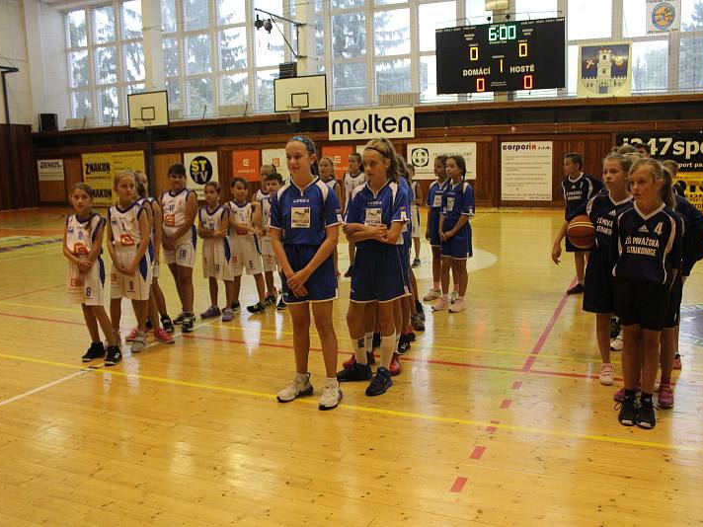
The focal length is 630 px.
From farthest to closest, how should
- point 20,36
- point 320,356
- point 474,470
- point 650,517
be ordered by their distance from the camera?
1. point 20,36
2. point 320,356
3. point 474,470
4. point 650,517

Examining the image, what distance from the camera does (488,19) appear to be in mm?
17924

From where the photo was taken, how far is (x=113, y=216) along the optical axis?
5795mm

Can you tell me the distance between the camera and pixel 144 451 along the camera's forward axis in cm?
382

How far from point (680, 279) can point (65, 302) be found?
23.6 ft

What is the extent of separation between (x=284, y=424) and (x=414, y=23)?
19.0 m

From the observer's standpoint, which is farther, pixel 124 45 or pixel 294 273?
pixel 124 45

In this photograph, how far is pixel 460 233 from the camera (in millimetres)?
6809

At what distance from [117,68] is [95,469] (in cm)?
2483

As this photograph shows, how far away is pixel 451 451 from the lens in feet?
12.0

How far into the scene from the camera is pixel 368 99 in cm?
2152

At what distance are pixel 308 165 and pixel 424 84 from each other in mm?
17491

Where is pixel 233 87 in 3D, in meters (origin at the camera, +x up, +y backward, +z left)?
(6.44, -23.25, 4.31)

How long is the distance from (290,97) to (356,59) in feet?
10.7

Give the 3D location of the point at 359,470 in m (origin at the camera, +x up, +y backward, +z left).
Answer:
(-1.13, -3.47, -0.05)

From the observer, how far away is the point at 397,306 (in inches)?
192

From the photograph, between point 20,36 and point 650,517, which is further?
point 20,36

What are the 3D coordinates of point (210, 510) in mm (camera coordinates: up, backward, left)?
(-1213, -3122, 689)

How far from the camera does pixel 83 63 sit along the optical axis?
2640cm

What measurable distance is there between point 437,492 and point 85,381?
329 cm

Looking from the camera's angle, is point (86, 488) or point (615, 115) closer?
point (86, 488)

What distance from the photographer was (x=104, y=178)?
2409 cm

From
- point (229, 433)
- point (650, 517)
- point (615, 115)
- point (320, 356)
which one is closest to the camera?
point (650, 517)
